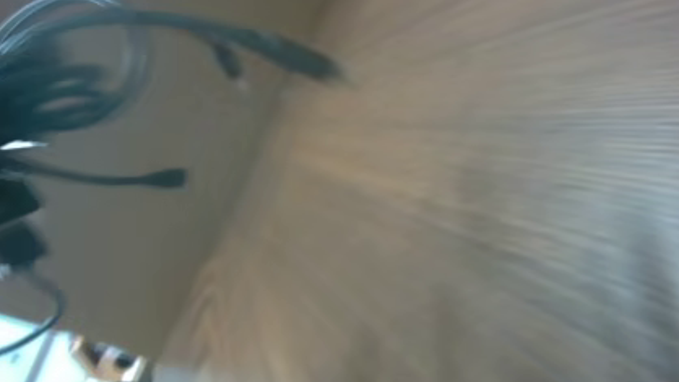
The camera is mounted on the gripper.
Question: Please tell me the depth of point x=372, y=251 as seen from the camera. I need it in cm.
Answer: 32.2

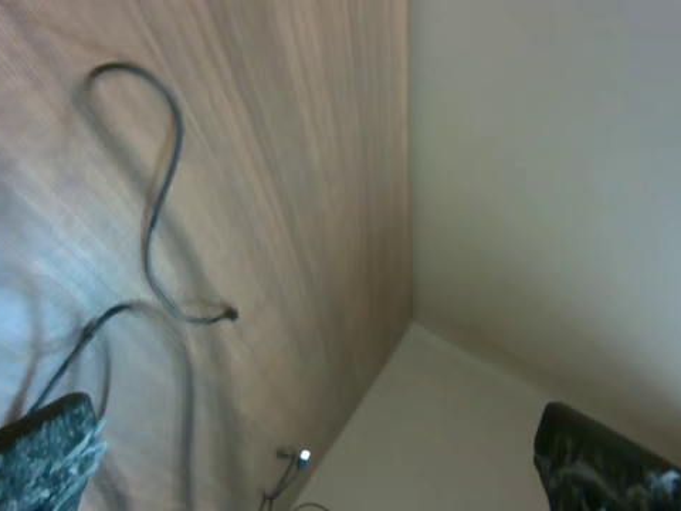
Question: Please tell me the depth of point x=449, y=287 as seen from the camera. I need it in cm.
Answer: 85.2

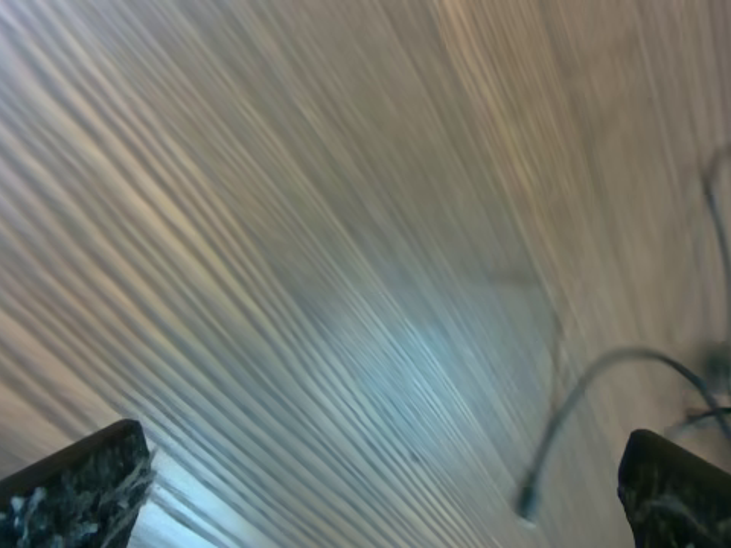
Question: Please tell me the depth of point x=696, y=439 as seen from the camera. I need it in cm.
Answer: 43.4

